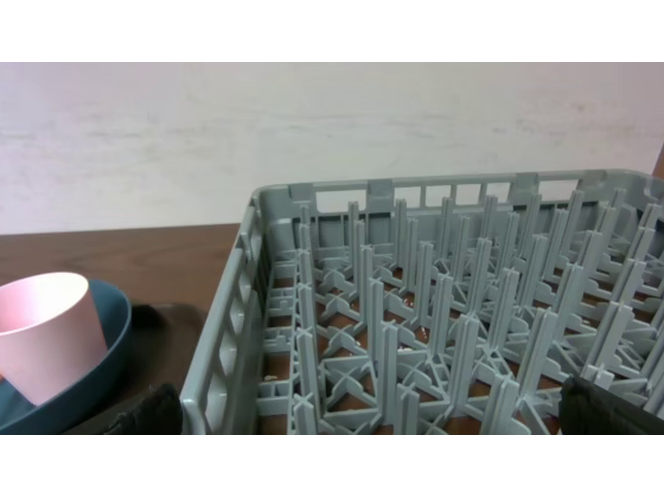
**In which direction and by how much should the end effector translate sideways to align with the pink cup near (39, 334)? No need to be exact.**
Left by 21 cm

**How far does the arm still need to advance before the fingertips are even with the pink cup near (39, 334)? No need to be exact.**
14 cm

